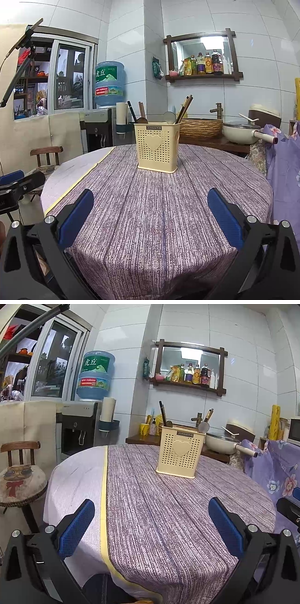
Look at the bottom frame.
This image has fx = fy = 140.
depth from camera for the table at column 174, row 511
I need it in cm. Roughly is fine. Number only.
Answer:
27
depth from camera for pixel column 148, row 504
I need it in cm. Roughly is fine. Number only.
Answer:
29
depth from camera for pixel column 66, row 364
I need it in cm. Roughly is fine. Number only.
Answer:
85
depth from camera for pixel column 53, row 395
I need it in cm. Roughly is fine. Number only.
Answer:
85
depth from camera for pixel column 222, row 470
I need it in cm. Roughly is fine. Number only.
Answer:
59
